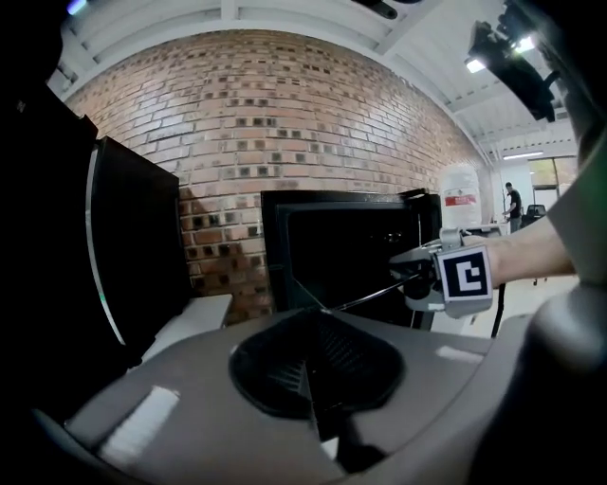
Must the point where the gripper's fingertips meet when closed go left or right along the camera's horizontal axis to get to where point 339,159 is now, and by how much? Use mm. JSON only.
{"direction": "right", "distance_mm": 149}

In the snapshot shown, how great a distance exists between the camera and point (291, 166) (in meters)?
0.547

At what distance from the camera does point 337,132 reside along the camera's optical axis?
59.2 centimetres

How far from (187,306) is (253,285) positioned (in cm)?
26.3

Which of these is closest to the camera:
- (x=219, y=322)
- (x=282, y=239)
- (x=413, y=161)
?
(x=282, y=239)

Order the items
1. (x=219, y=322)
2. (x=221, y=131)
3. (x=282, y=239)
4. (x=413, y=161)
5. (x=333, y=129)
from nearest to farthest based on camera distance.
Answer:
(x=282, y=239) → (x=219, y=322) → (x=221, y=131) → (x=333, y=129) → (x=413, y=161)

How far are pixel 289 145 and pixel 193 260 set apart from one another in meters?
0.602

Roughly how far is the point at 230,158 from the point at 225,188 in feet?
0.394

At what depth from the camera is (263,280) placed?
21.76 inches

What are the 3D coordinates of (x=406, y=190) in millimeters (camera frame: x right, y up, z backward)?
(634, 315, -763)

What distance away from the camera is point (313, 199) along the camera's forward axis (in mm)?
207

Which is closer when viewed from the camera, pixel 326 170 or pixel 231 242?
pixel 231 242

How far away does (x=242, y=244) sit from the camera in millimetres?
519

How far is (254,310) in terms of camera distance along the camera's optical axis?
552mm

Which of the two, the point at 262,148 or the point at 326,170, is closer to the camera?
the point at 262,148

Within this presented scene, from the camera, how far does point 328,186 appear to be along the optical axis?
60.4cm

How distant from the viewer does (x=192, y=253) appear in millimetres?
461

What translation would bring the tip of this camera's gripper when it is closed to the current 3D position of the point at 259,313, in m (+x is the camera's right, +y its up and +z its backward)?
(-0.205, -0.257, -0.449)

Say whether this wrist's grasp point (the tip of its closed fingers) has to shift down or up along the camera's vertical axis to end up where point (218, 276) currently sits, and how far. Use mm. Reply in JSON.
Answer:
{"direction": "down", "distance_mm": 84}

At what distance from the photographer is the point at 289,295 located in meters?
0.201

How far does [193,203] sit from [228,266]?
0.276 m

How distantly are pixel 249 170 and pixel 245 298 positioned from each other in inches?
20.14

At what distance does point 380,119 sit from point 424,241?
86.7 centimetres

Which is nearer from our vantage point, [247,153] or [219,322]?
[219,322]

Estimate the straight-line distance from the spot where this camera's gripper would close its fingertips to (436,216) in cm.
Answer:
34.7

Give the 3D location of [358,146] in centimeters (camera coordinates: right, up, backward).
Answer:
(27.0, 48.8, -63.3)

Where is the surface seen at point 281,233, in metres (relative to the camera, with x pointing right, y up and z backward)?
(-0.033, 0.010, -0.194)
